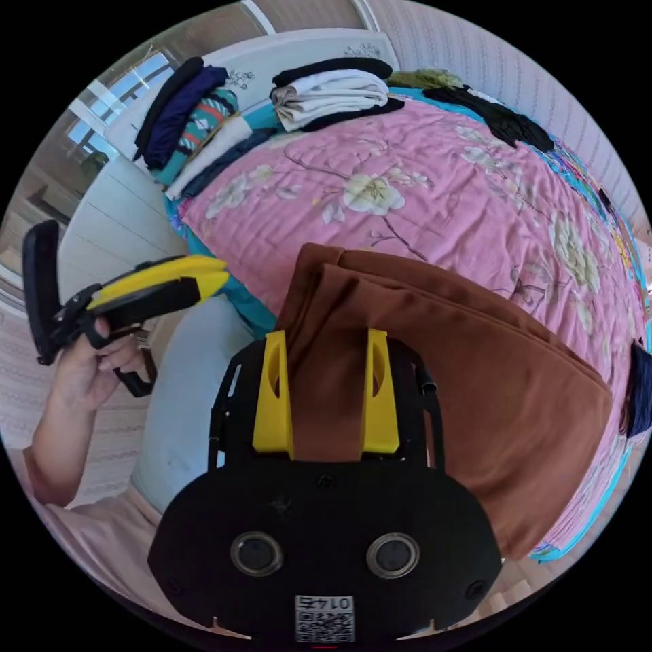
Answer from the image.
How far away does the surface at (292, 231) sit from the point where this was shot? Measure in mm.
It's 287 millimeters away.

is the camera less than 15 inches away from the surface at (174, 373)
Yep

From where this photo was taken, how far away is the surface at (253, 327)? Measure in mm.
I'd say 334 millimeters.

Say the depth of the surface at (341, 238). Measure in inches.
Maybe 10.4 inches.

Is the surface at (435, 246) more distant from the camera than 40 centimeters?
Nope

